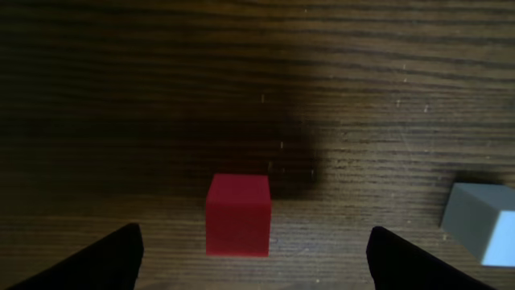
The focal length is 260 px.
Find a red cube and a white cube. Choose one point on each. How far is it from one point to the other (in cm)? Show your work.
Red cube: at (238, 204), depth ≈ 9.7 cm
White cube: at (478, 221), depth ≈ 11.1 cm
Offset across the image ≈ 10.3 cm
Depth offset = 11.1 - 9.7 = 1.4 cm
Distance = √(offset across the image² + depth offset²) = √(10.3² + 1.4²) = 10.4 cm
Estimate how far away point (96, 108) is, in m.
0.118
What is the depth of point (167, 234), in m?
0.136
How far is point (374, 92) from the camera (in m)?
0.115
